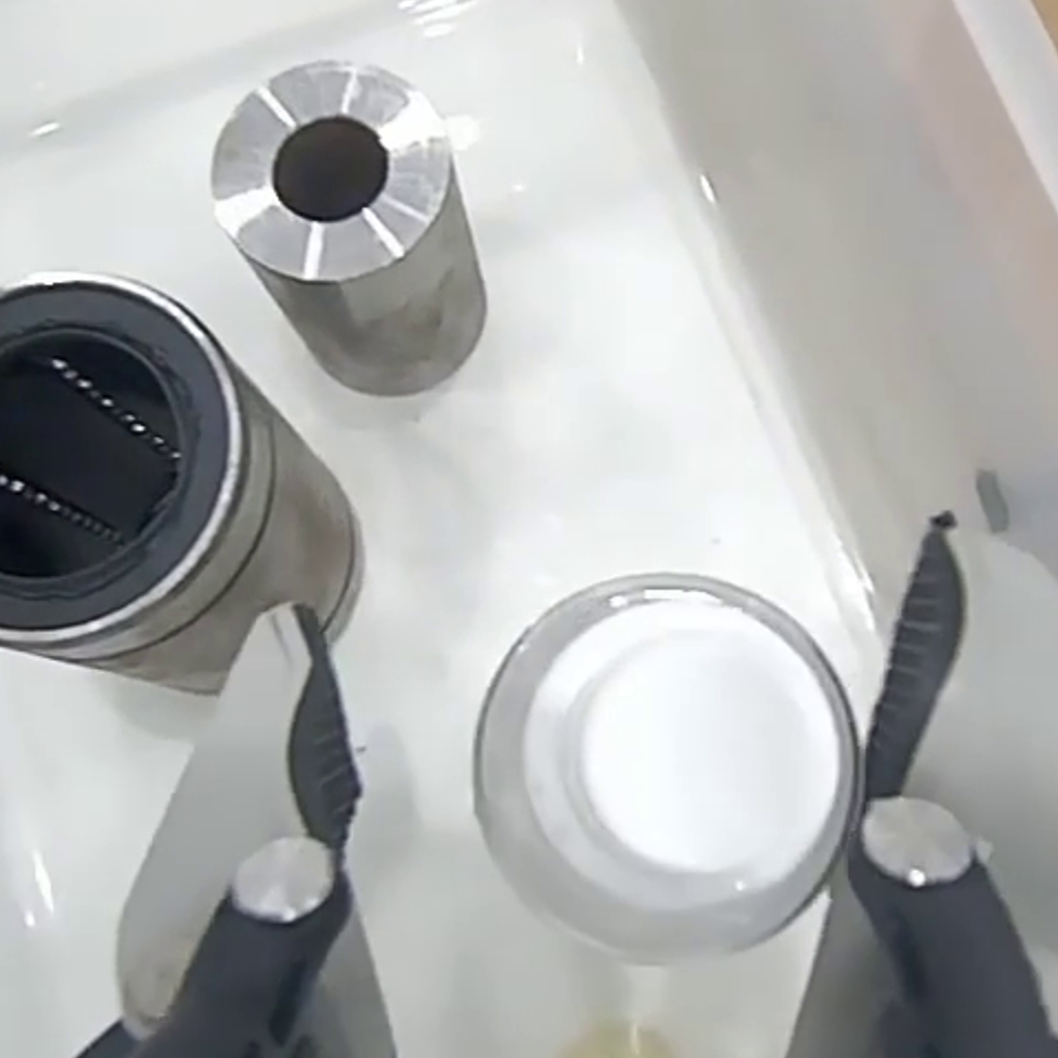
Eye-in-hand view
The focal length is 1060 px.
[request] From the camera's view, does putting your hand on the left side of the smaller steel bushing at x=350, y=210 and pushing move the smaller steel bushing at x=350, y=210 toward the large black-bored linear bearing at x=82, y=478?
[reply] no
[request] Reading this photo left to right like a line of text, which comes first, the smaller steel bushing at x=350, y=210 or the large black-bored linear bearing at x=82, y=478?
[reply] the large black-bored linear bearing
